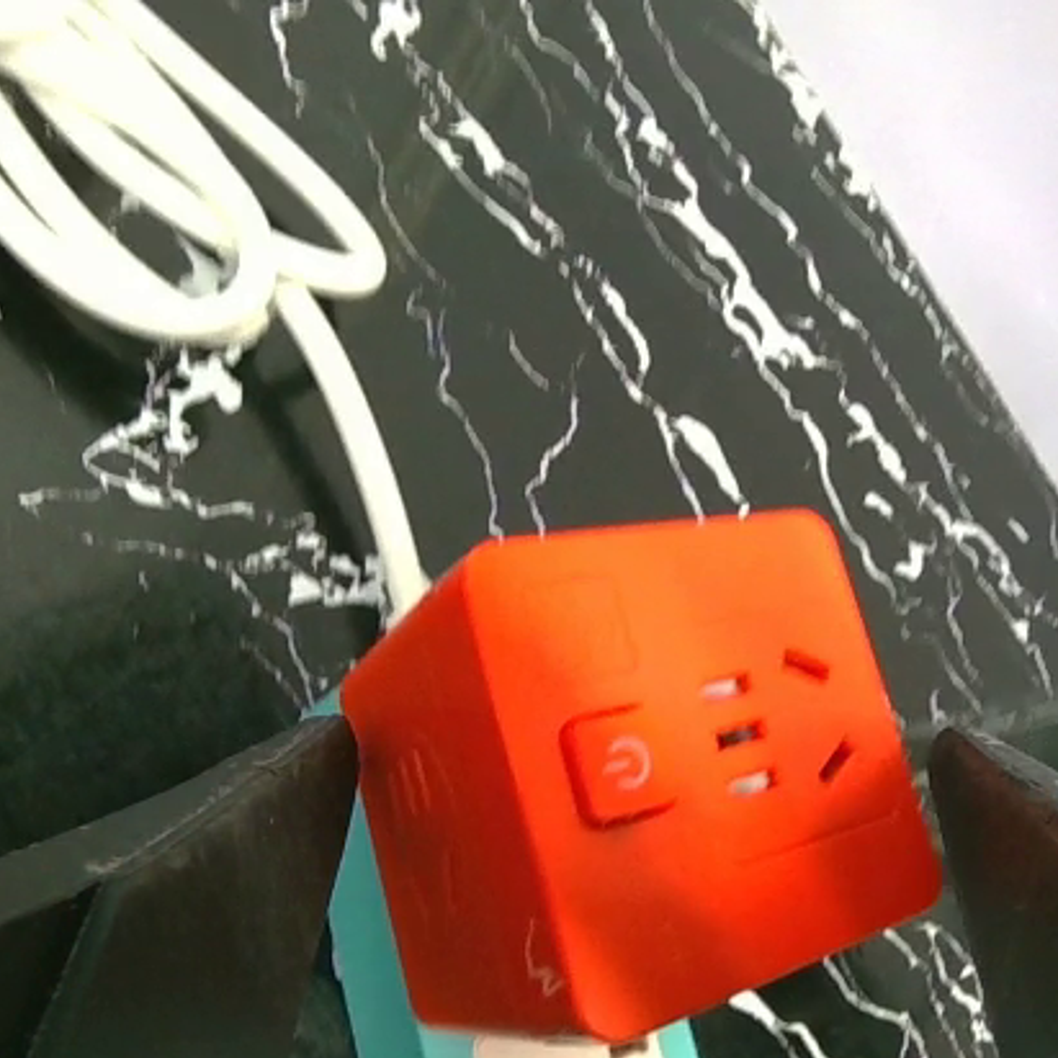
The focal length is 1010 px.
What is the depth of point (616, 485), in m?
0.252
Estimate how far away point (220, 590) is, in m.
0.189
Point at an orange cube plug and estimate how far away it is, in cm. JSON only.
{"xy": [639, 796], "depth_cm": 11.8}
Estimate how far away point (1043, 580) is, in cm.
34.5
